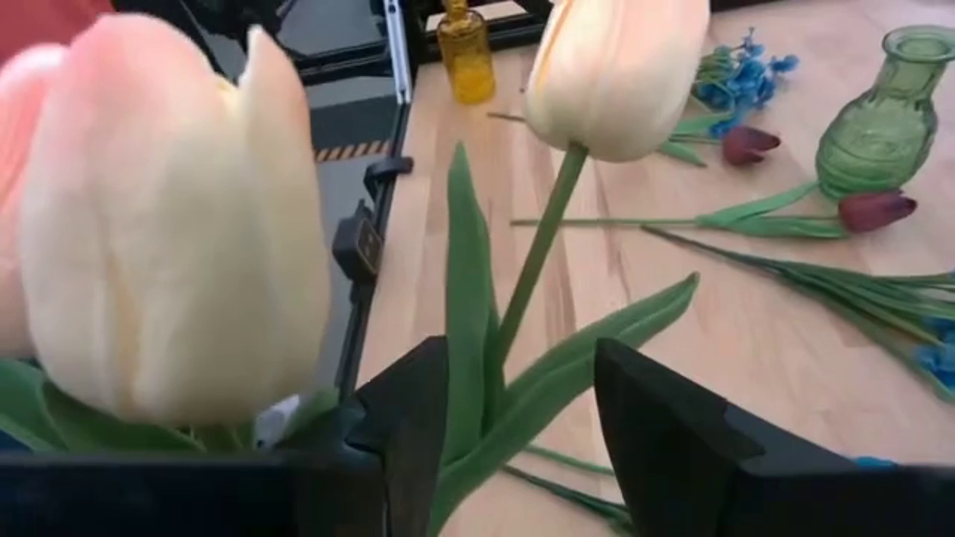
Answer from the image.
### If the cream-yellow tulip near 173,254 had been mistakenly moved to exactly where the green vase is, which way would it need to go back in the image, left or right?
Left

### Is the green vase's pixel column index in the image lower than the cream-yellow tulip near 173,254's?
No

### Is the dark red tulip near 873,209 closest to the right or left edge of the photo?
Right

